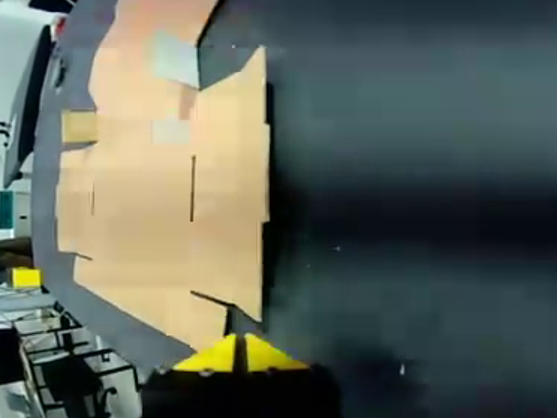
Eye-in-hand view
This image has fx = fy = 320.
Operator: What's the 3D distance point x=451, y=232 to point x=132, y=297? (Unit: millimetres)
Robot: 256 mm.
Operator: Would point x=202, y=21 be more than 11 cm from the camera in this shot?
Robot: Yes.
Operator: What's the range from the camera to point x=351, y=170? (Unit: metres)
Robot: 0.141 m.
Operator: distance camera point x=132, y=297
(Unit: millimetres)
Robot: 254 mm.
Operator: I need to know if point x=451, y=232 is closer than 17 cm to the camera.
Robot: Yes.
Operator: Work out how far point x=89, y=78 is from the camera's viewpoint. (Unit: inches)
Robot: 14.7 in.
